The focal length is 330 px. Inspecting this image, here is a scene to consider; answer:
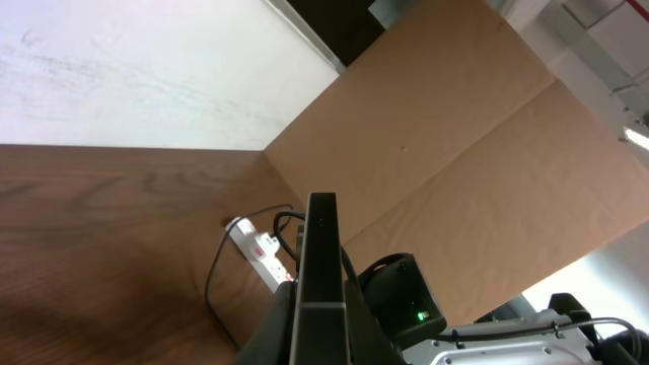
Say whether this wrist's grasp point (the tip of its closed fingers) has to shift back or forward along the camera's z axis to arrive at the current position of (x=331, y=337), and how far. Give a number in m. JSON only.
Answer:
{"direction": "back", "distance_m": 0.031}

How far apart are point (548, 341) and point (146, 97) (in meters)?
0.621

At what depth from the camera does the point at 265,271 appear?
0.657 meters

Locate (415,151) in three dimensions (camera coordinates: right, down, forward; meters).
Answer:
(0.253, -0.090, 0.951)

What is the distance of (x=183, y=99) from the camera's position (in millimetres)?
603

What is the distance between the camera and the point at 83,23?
0.368 m

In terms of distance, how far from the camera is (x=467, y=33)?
0.873 m

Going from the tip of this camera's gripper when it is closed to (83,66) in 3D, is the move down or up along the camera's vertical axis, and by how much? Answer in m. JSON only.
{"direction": "up", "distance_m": 0.180}

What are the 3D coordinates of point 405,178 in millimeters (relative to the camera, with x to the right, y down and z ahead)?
(228, -12, 967)

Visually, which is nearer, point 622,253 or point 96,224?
point 96,224

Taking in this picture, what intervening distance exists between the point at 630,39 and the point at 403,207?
10.272ft

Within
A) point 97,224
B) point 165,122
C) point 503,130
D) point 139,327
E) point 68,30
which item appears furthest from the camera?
point 503,130

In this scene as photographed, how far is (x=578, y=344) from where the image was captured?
298mm

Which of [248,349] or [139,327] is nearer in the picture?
[248,349]

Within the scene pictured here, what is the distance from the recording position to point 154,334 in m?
0.413

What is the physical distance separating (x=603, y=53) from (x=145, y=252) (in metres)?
3.776

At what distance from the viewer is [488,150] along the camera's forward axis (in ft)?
2.919

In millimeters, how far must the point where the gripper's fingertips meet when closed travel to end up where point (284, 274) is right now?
615

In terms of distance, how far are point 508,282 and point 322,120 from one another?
712 mm

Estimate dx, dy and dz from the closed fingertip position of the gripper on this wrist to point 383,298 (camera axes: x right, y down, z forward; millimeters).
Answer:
(47, 61, 175)

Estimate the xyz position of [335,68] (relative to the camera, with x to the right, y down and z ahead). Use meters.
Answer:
(0.023, -0.334, 0.960)

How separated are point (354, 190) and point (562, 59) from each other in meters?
3.062

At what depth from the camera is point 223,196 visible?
751 millimetres

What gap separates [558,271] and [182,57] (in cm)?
100.5

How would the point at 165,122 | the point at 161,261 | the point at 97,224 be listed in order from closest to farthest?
the point at 97,224
the point at 161,261
the point at 165,122

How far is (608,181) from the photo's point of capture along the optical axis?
812 millimetres

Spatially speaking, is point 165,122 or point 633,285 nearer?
point 165,122
